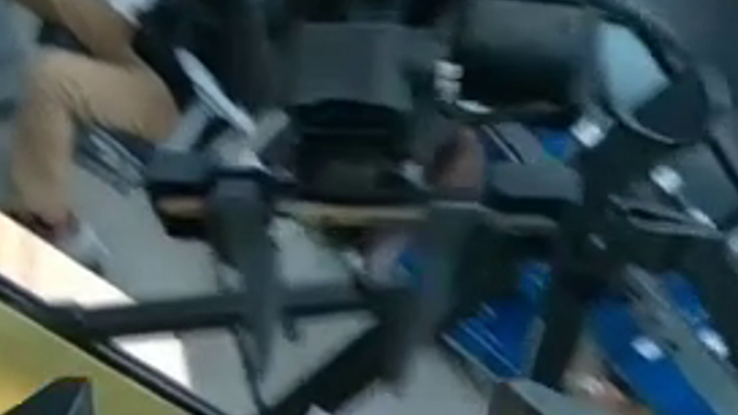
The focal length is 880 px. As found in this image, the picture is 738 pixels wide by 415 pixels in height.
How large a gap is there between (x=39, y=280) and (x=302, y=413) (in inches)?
9.00

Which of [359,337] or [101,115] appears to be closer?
[359,337]

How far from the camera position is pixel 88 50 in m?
1.933

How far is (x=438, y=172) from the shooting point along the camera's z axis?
1.259 ft

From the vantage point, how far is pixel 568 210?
0.385m

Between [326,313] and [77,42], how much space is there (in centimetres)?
154.8

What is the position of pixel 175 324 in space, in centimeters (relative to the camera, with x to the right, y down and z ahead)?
(-12.6, 7.6, 55.8)

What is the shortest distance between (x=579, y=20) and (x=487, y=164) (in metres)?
0.092

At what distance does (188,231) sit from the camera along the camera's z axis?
41.8cm

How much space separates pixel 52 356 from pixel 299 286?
6.80 inches

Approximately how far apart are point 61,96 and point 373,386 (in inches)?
55.57

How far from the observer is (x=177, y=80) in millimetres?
1950

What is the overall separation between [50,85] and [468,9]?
1.590m

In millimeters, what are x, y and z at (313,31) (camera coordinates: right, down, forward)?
(-23, -67, 344)

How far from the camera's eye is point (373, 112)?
353 millimetres

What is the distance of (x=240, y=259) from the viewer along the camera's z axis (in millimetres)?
371

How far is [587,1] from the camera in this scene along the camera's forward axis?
0.442 metres

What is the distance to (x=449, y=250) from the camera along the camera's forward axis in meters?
0.368

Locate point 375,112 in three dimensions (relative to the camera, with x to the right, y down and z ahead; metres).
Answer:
(0.001, -0.037, 0.352)
